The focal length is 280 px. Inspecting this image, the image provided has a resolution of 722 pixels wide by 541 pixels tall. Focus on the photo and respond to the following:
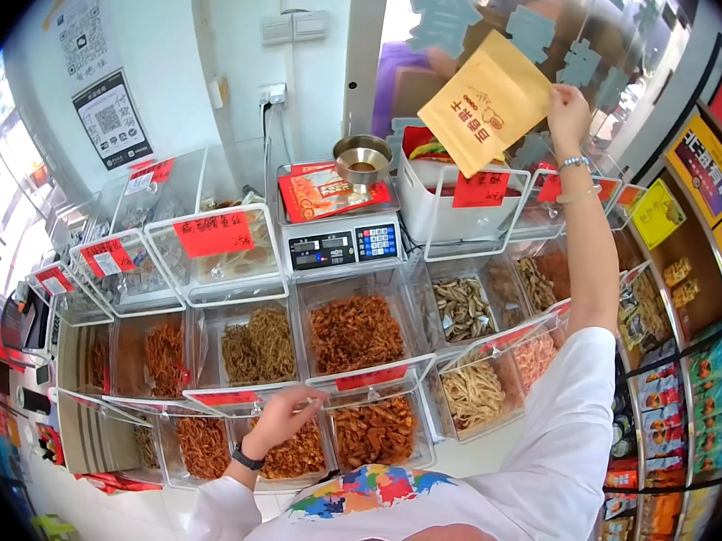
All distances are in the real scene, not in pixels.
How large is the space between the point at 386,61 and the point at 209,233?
1.01 meters

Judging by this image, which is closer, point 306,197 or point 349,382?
point 349,382

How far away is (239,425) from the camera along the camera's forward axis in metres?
0.69

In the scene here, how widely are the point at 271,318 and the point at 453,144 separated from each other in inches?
27.06

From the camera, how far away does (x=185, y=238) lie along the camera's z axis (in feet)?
1.60

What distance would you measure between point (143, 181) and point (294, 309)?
0.56 m

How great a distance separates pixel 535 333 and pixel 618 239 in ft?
2.34

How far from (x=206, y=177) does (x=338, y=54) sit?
53.9cm

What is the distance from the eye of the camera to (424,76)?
94.2 centimetres

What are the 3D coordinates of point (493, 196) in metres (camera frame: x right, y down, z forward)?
(0.343, -0.193, 0.649)

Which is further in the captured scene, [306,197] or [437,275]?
[437,275]

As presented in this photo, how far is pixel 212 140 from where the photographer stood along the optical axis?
63.1 cm

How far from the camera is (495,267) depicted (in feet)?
3.15

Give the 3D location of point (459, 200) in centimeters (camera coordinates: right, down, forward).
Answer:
(24.2, -17.2, 64.0)

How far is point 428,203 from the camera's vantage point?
0.66 meters

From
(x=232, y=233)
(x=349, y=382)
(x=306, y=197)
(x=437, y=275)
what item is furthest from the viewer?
(x=437, y=275)

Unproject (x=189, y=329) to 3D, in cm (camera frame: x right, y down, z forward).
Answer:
(-45.4, 15.7, 62.3)

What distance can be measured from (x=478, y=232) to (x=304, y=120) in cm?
66.6

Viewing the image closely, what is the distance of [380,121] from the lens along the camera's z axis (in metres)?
1.12

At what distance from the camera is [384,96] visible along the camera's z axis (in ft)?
3.44

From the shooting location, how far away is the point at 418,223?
752mm

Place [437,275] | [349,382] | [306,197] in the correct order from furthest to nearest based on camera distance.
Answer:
[437,275] → [306,197] → [349,382]
